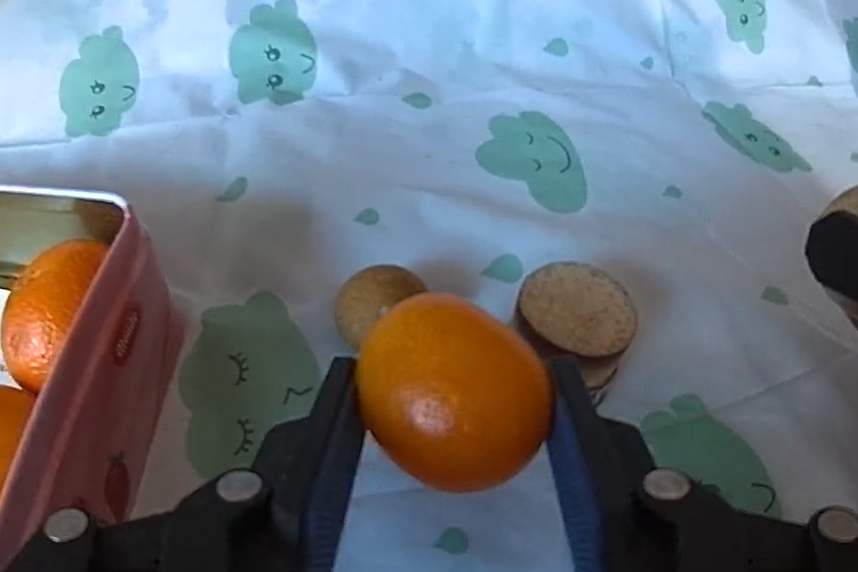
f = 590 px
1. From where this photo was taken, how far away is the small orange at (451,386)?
0.100m
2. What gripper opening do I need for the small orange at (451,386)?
0.039m
